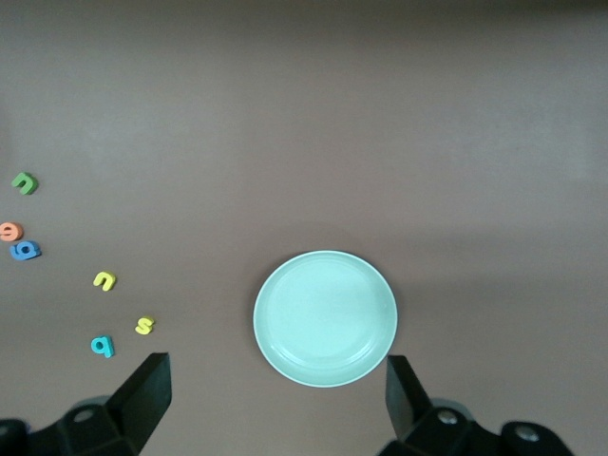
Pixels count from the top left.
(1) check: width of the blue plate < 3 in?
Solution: No
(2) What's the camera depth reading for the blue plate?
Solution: Approx. 20.7 in
